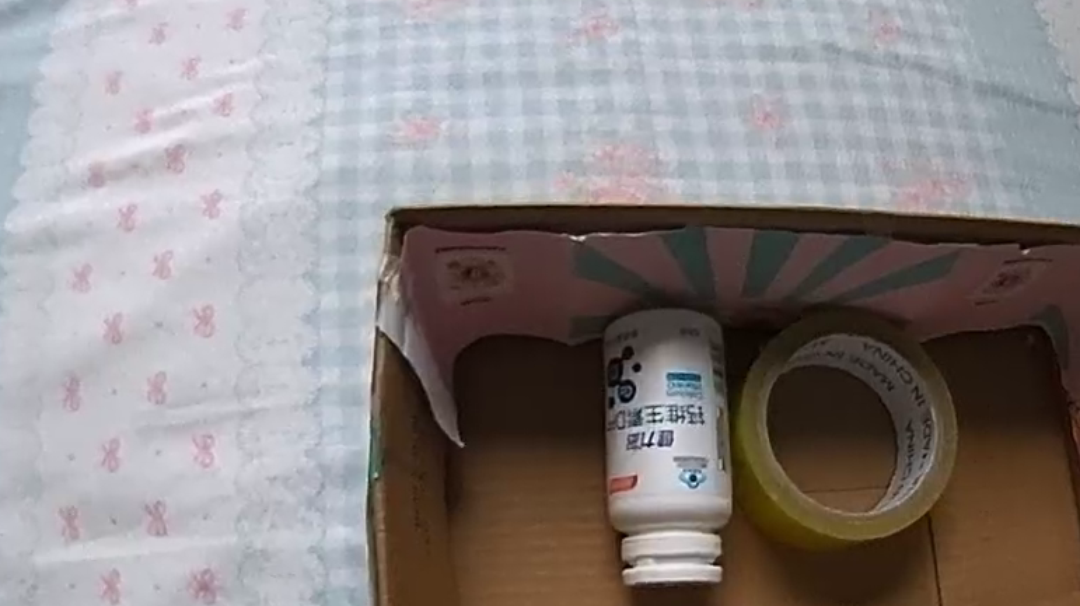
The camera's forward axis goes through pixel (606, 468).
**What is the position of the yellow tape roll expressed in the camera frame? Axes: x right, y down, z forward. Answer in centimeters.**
10.5, 1.7, 38.2

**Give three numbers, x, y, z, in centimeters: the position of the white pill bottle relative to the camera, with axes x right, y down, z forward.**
2.1, 2.0, 32.6

